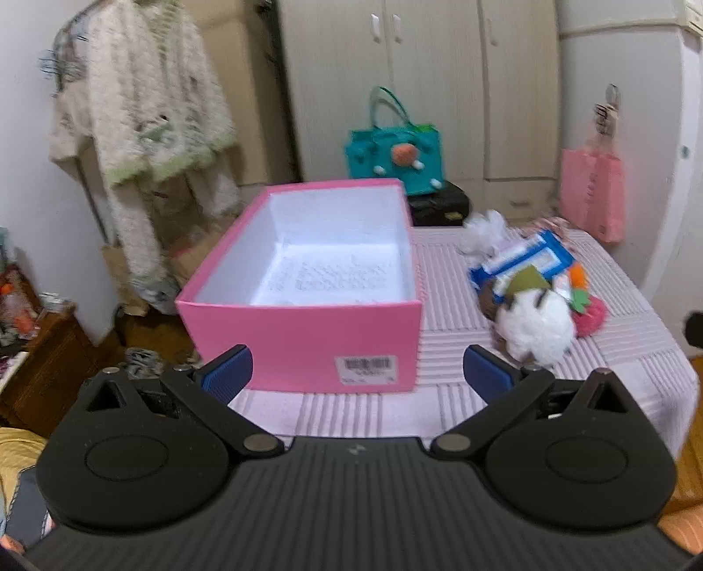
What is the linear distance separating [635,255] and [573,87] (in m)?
0.686

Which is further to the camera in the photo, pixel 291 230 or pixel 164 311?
pixel 164 311

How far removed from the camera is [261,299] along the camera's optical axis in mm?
418

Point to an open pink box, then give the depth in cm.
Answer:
(303,347), 25.4 cm

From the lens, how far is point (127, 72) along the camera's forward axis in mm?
601

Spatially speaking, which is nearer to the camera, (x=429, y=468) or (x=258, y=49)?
(x=429, y=468)

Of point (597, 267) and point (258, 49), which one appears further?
point (258, 49)

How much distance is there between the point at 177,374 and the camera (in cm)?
8.7

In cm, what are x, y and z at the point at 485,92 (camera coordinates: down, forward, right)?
(-64.8, 99.5, 47.7)

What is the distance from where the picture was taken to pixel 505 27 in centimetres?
85.0

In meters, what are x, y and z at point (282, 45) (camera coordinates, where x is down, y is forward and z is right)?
(-0.760, 0.893, -0.241)

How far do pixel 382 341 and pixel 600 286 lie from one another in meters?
0.362

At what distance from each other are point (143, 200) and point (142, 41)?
49.7cm

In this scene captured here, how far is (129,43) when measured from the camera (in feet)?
1.899

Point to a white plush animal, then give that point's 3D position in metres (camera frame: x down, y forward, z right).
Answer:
(534,325), at (0.050, 0.266, 0.165)

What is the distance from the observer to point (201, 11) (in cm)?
86.0

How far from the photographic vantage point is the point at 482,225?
0.453 m

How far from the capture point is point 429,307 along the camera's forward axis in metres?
0.387

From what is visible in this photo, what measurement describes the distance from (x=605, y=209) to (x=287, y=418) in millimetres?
1016
